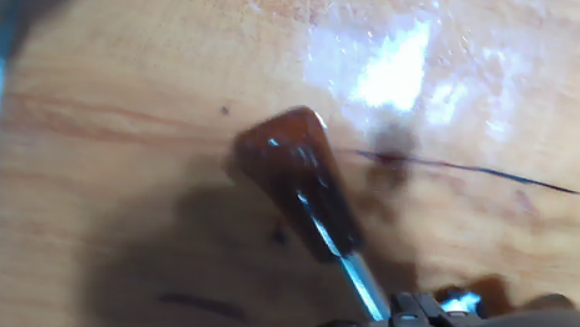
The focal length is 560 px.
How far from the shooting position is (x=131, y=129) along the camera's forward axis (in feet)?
1.208

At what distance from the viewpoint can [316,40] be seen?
1.176 feet

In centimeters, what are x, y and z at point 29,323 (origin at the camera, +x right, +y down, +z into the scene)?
(-17.3, 10.6, 38.2)

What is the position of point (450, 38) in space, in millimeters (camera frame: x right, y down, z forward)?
(102, -79, 355)

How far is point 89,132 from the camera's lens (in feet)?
1.213

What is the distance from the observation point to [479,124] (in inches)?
14.10

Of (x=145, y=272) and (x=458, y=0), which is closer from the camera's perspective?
(x=458, y=0)

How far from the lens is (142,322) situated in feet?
1.241

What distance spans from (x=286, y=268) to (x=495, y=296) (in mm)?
140

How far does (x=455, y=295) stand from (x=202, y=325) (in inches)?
6.65

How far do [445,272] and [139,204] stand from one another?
206 mm

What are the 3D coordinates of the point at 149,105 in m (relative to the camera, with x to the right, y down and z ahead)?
(-0.090, -0.037, 0.367)

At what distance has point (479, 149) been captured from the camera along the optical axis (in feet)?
1.179

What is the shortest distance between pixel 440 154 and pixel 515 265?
89mm

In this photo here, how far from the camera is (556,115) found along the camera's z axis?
35.5 centimetres

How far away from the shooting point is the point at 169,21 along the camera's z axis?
36.2 centimetres

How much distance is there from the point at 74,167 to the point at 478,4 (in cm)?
27.7

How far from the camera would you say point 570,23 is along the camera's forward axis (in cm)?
35.0

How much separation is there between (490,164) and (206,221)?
0.619ft
